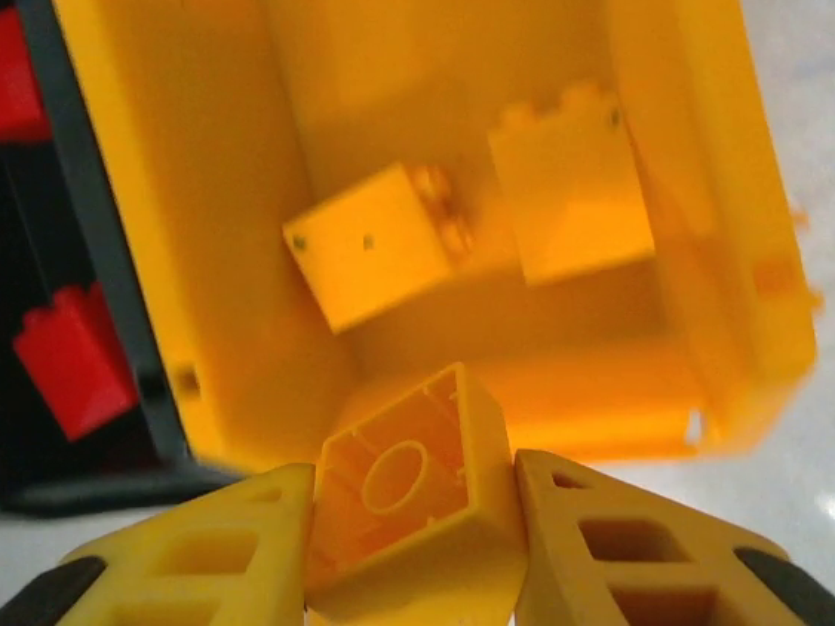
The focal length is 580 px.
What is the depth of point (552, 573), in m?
0.059
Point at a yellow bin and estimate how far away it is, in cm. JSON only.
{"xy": [281, 66], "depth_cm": 18.6}
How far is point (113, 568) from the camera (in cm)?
6.1
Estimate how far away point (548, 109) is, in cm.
16.8
